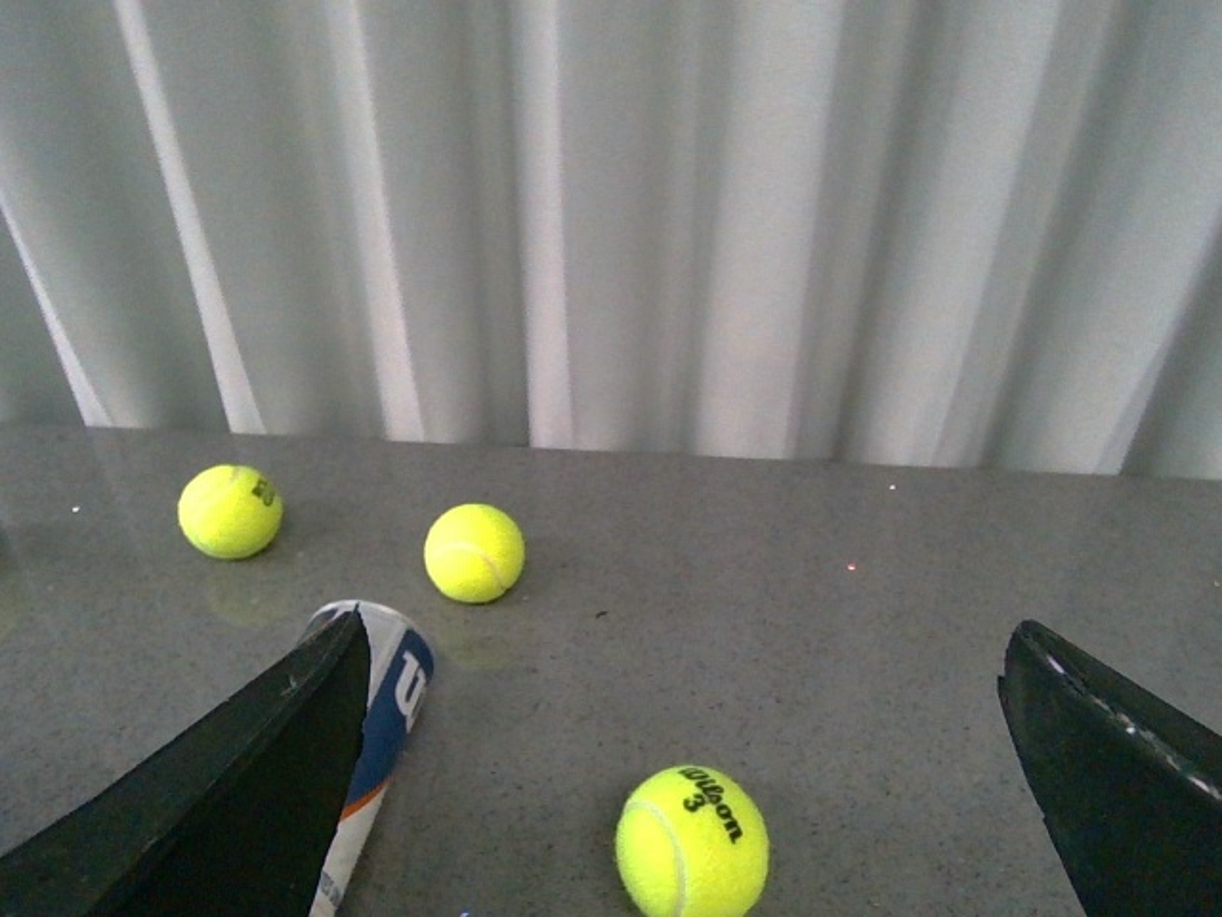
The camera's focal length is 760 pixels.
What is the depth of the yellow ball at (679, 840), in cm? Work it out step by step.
Real size ≈ 6.8 cm
Opposite edges: (615, 840), (768, 840)
Apparent size = 768 - 615 = 153 px
Distance from the camera = focal length * real size / apparent size = 760 * 6.8 / 153 = 33.8 cm
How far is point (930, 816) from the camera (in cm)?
39.4
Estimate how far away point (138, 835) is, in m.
0.06
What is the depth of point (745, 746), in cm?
43.0
